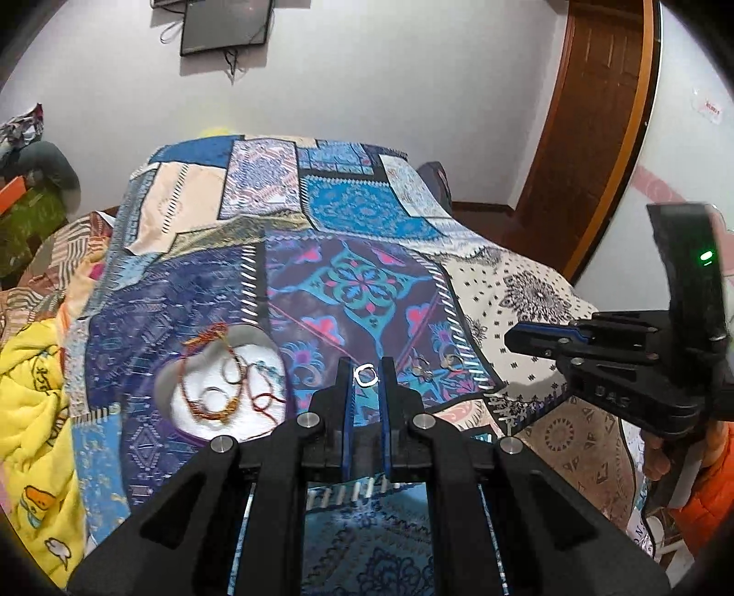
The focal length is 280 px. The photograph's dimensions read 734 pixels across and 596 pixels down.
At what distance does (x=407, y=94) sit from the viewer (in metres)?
1.221

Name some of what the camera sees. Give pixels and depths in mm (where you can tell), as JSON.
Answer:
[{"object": "wall screen", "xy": [225, 23]}, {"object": "round white tray", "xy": [257, 342], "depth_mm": 194}, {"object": "small silver ring", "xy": [365, 375]}]

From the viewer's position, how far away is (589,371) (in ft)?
0.345

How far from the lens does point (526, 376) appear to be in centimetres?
22.9

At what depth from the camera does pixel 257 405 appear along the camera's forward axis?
0.162 meters

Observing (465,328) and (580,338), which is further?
(465,328)

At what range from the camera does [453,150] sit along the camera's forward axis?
156.8 centimetres

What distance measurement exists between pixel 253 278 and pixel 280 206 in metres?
0.302

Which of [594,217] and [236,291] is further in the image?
[594,217]

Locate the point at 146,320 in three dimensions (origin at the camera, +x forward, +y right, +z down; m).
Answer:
(0.200, -0.205, 0.023)

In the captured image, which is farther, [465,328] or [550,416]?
[465,328]

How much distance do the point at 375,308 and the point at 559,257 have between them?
190.8cm

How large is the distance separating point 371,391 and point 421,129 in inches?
63.17

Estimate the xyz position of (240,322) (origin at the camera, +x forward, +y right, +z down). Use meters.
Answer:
(0.232, -0.114, 0.024)

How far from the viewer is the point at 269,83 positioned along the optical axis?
975mm

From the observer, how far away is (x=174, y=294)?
0.227 meters

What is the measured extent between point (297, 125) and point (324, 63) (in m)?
0.358

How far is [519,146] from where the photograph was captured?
1.663 m
